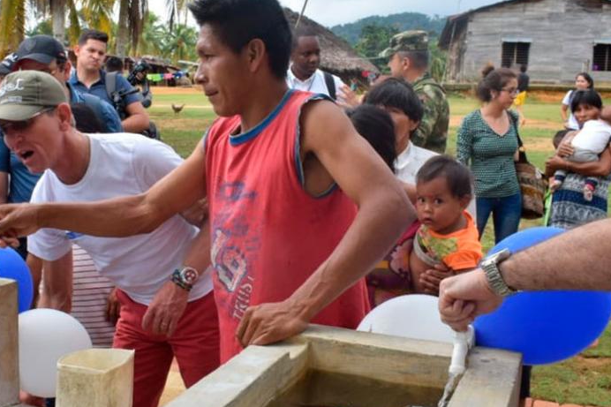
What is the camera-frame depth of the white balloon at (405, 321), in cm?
255.9
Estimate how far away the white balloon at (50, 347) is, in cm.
269.1
